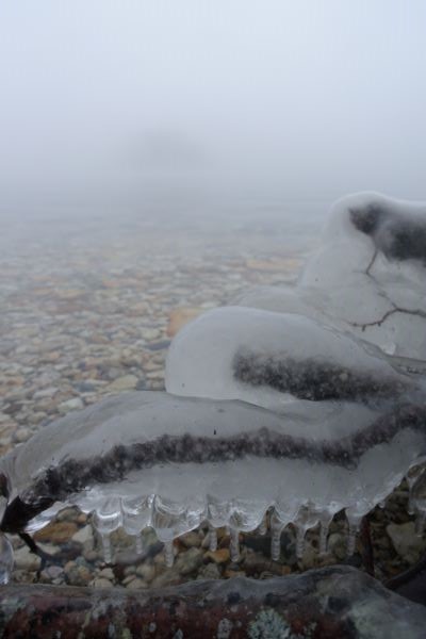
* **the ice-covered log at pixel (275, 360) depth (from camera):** 934 millimetres.
